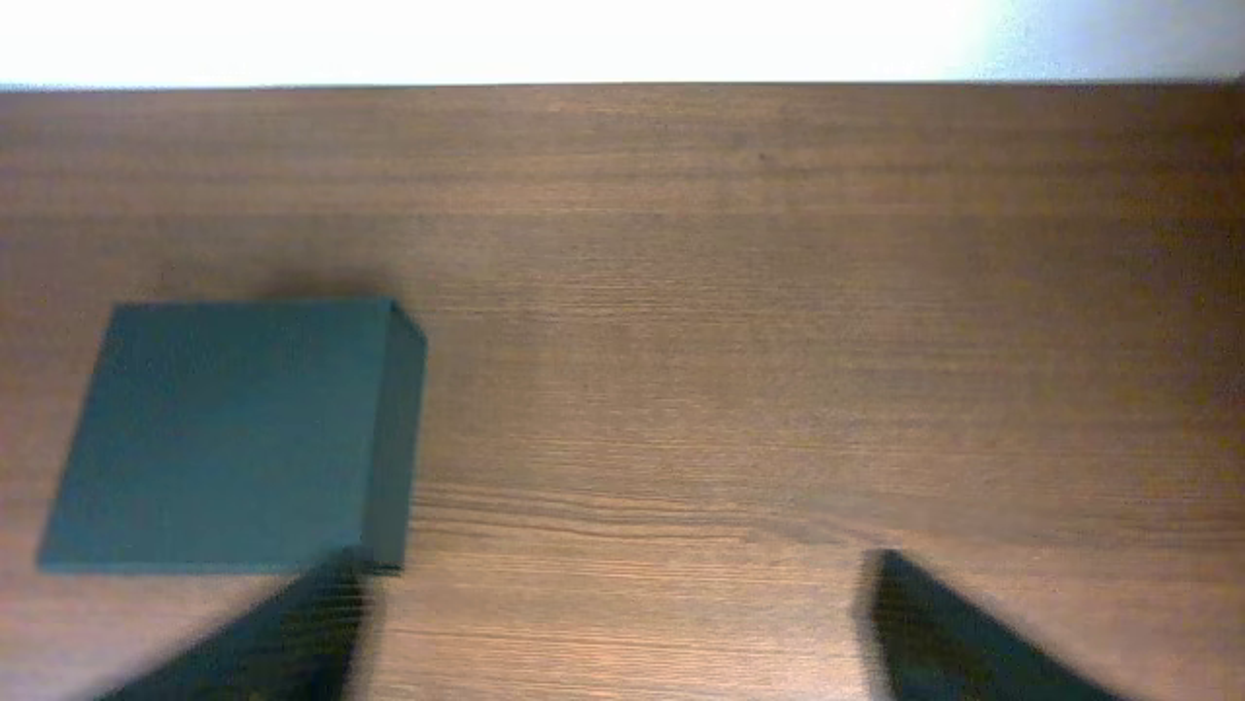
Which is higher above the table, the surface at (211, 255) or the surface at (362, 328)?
The surface at (362, 328)

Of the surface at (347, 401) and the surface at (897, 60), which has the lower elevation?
The surface at (897, 60)

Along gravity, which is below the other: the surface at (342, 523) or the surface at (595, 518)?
The surface at (595, 518)

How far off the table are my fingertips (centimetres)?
37.6 cm

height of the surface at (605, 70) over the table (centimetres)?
1.6 cm

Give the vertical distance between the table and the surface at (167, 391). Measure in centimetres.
8.2 cm

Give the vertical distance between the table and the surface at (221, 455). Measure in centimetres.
8.2 cm

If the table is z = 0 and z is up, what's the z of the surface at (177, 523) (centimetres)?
8.2 cm

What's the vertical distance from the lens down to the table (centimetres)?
47.7 cm

